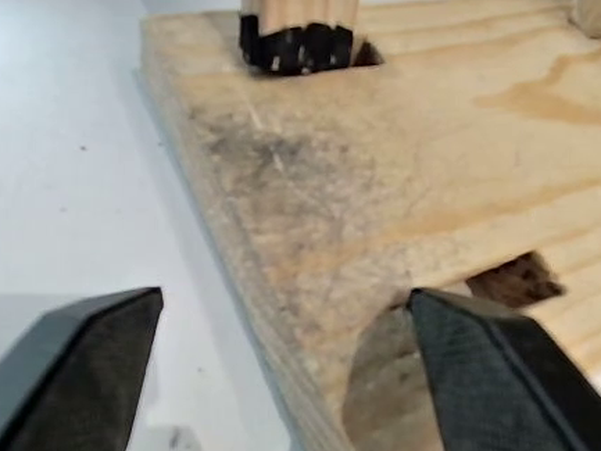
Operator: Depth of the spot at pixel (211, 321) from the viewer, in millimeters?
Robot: Maybe 108 mm.
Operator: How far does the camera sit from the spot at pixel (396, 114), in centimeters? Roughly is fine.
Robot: Around 14 cm.
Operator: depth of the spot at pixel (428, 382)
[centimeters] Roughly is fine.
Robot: I'd say 9 cm.
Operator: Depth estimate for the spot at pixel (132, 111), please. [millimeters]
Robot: The depth is 140 mm.
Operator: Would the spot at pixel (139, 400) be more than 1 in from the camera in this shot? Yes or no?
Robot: yes
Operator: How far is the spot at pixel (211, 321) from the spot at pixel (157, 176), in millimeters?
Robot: Straight line: 49 mm.
